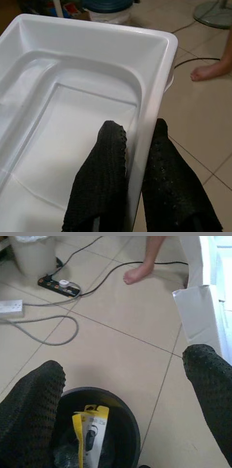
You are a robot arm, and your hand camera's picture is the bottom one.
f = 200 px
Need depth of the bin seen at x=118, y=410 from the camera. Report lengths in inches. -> 21.8 in
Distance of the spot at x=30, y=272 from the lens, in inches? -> 41.7 in
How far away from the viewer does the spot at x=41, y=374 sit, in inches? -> 3.1 in
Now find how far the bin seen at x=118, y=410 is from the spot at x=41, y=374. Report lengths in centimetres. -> 50.0 cm
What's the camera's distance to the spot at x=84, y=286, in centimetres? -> 112.4 cm
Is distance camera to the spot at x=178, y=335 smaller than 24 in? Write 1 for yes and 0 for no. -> 0
